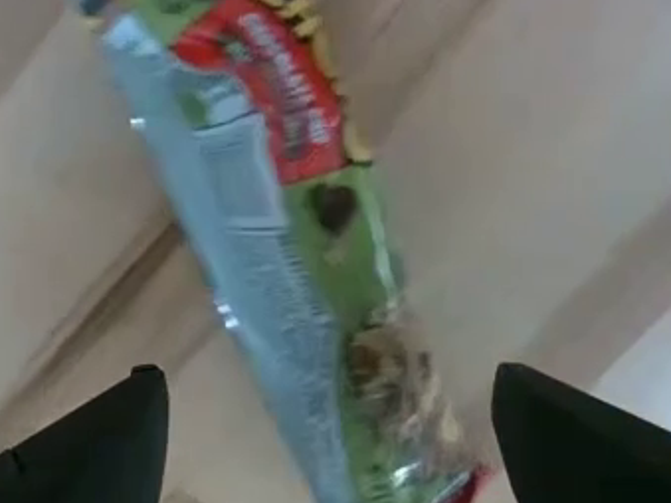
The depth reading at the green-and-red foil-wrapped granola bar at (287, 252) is 4 in.
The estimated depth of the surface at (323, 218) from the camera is 4 in.
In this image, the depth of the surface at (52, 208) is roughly 5 in.
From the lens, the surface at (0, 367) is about 5 in away.
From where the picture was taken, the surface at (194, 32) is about 4 in away.
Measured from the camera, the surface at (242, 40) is 4 in away.
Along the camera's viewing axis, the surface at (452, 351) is 5 in out.
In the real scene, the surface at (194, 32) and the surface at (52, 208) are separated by 2 in, point to point.
